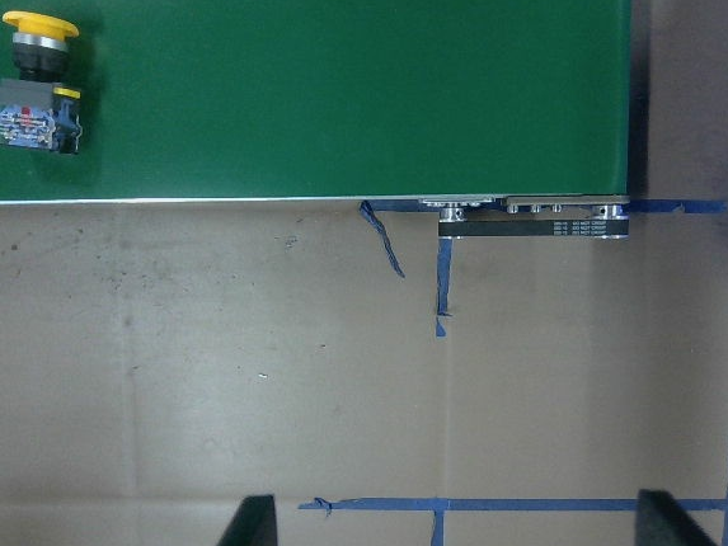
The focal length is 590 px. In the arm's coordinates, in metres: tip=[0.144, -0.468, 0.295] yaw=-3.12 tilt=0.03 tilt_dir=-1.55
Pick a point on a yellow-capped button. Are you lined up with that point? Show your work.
Yellow-capped button: pixel (32, 23)
Where the gripper would land: (426, 344)
Offset right in the image: about -0.236 m
Offset up in the image: about 0.212 m
Image right, in the arm's axes = (cos(yaw), sin(yaw)) = (cos(-3.12), sin(-3.12)) = (-1.000, -0.022)
Image up, in the arm's axes = (-sin(yaw), cos(yaw)) = (0.022, -1.000)
Move = offset right * image right + offset up * image up = -0.236 * (-1.000, -0.022) + 0.212 * (0.022, -1.000) = (0.241, -0.207) m
Target = tip + move = (0.144, -0.468) + (0.241, -0.207) = (0.385, -0.675) m
Length of the move = sqrt(0.241^2 + (-0.207)^2) = 0.318 m
Lined up (within 0.02 m)? 0.318 >= 0.02, so no
